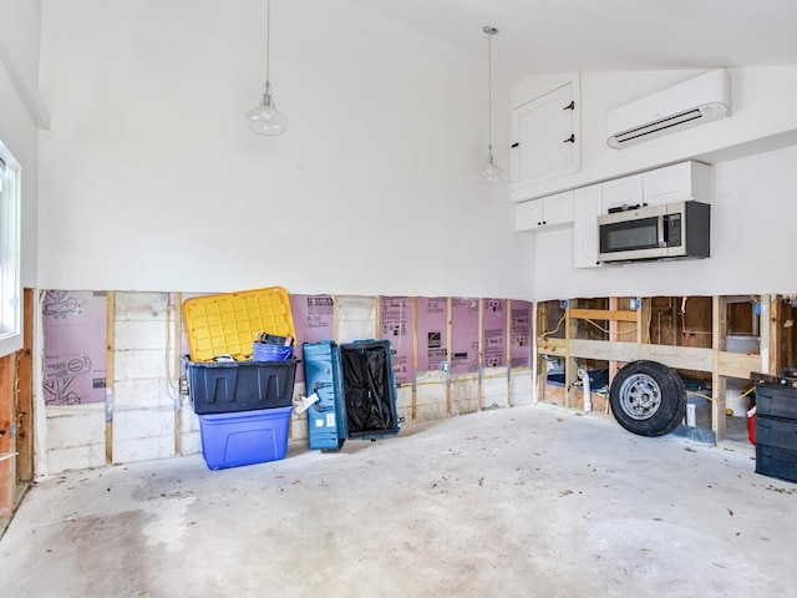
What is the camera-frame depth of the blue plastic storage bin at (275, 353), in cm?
373.4
